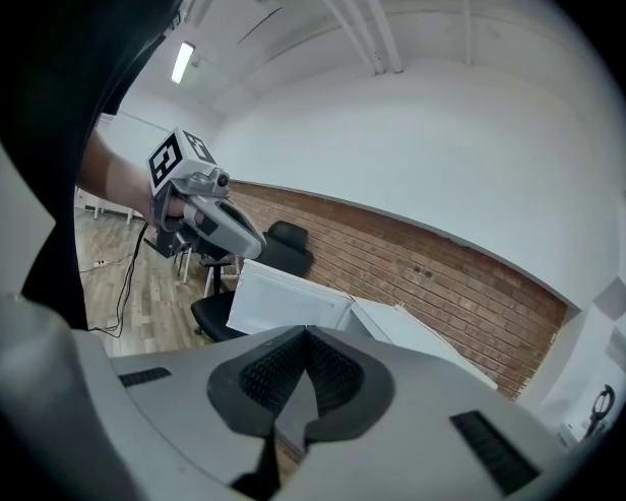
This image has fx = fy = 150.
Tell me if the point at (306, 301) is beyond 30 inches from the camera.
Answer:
no
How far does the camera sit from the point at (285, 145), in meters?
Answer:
around 1.271 meters
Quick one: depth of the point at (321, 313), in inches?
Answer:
around 18.1 inches
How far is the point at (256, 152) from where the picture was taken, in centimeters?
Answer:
around 154.1 centimeters
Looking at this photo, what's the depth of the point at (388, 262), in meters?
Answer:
around 0.842 meters
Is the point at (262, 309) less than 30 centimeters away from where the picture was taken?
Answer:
no
